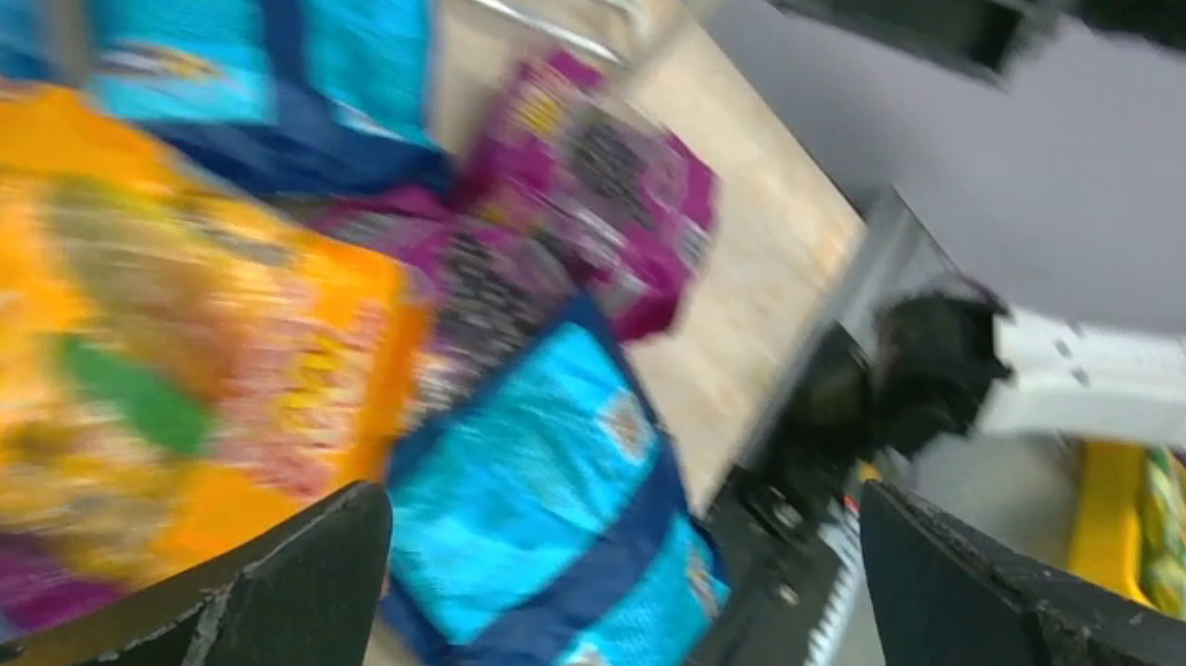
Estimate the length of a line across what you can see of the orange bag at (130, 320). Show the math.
Real size ≈ 12.7 cm
Edge pixels: (21, 531), (206, 177)
Apparent size = √((206 - 21)² + (531 - 177)²) = 399 px
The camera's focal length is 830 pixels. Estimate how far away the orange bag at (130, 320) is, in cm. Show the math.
Depth = focal length × real size / apparent size = 830 × 12.7 / 399 = 26.4 cm
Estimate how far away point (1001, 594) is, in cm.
9.3
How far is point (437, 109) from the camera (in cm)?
50.8
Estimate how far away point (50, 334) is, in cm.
24.5
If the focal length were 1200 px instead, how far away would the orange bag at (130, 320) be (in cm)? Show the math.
Depth = focal length × real size / apparent size = 1200 × 12.7 / 399 = 38.2 cm
